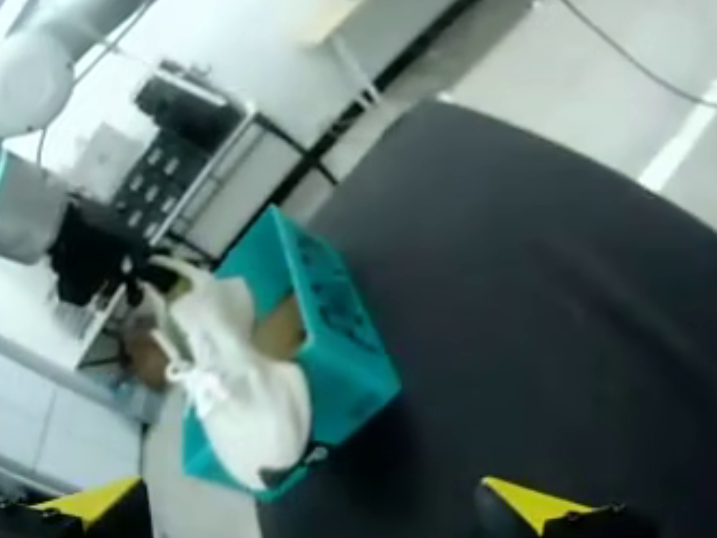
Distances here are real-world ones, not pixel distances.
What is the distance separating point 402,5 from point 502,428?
10.585ft

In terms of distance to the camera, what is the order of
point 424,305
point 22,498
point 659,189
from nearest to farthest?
point 424,305 → point 659,189 → point 22,498

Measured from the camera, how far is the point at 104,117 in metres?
2.667

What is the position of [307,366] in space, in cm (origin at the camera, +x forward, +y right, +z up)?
(50.1, -5.6, -10.9)

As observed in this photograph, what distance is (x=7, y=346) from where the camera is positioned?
8.431ft

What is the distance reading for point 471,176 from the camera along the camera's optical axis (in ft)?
2.346

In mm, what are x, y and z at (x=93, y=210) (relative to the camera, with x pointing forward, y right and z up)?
(402, -264, 65)

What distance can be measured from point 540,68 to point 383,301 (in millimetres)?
1969

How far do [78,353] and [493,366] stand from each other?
3479mm

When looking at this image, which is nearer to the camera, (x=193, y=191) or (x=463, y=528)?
(x=463, y=528)

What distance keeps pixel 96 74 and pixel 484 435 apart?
124.62 inches

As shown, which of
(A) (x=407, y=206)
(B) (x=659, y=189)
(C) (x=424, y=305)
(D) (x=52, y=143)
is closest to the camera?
(C) (x=424, y=305)

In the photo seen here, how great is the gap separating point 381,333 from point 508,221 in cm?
24.5

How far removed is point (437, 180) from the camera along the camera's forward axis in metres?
0.775

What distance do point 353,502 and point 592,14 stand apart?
256.7 centimetres

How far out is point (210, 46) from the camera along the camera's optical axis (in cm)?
264.0

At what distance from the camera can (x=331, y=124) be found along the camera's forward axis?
320.4 cm

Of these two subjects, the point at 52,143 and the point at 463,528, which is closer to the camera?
the point at 463,528

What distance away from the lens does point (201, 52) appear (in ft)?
8.668

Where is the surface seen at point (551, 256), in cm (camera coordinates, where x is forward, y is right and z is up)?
(52.1, 23.5, 1.9)

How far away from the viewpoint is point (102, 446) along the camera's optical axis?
2.692 m

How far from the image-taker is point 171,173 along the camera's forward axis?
2681 millimetres

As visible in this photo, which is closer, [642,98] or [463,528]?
[463,528]
